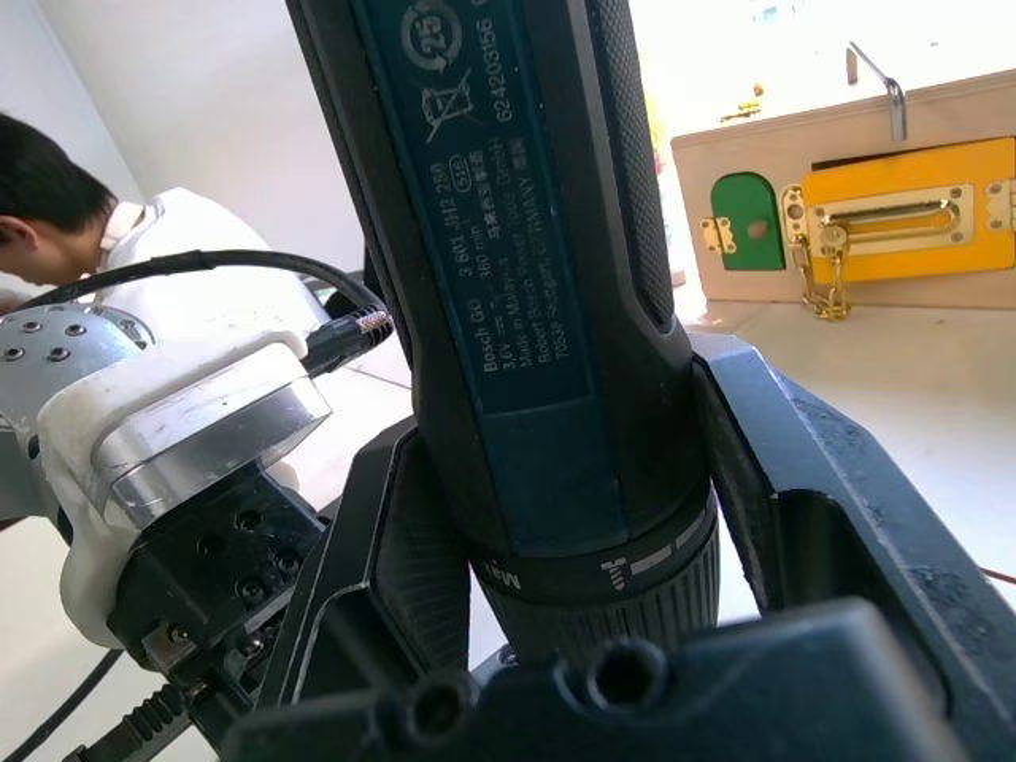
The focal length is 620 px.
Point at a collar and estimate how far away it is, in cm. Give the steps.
Pixel: (129, 213)
Edges: (103, 250), (133, 204)
Size in pixels = sqrt((133 - 103)**2 + (250 - 204)**2) = 55 px
Real size ~ 8.5 cm
Distance = focal length * real size / size in pixels = 620 * 8.5 / 55 = 95.8 cm
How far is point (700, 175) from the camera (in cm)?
40.4
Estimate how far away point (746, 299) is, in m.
0.441
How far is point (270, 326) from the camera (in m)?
0.128
